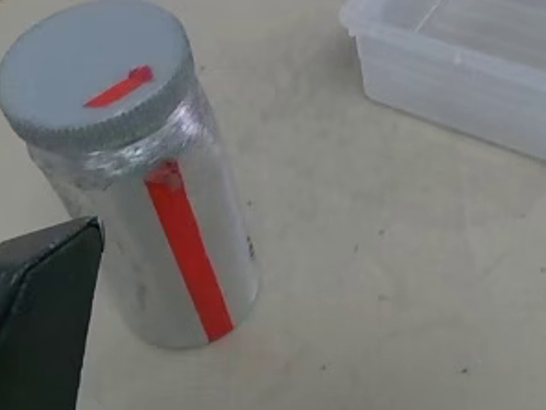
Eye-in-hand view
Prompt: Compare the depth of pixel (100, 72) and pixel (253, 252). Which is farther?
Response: Pixel (253, 252).

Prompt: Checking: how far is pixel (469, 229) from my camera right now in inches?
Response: About 9.9 inches.

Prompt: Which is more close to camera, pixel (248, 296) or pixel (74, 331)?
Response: Pixel (74, 331).

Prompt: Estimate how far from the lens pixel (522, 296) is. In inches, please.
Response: About 9.2 inches.

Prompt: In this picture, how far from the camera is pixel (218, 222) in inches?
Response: About 8.2 inches.

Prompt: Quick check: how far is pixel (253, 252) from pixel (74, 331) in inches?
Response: About 6.7 inches.

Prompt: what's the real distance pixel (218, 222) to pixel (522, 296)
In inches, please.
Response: About 4.0 inches.

